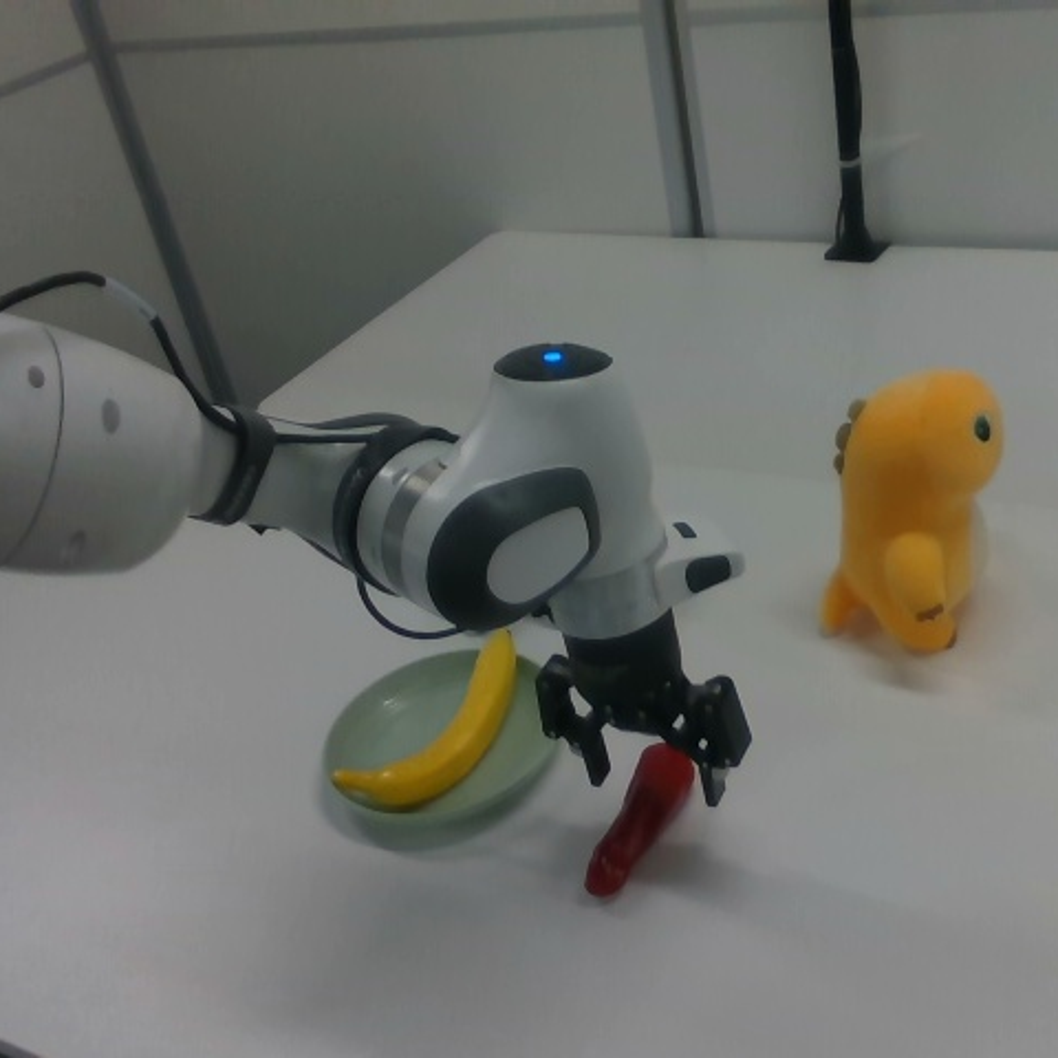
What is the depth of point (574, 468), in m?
0.764
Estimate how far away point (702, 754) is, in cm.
90.5
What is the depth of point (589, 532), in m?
0.770
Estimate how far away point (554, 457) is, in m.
0.756
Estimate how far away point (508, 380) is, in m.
0.757
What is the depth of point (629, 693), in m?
0.868
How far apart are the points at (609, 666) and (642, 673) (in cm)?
2.2
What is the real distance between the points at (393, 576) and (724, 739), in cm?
26.0
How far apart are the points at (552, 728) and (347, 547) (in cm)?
23.8
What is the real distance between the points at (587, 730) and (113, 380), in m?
0.451
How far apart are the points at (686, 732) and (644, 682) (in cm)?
6.1
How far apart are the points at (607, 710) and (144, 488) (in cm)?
40.4
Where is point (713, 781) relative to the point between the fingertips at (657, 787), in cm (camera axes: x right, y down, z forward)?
3.8, -1.2, -3.8
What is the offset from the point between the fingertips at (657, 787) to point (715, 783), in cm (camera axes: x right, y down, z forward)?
4.0, -1.0, -3.7
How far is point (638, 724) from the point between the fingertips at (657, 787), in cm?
7.2
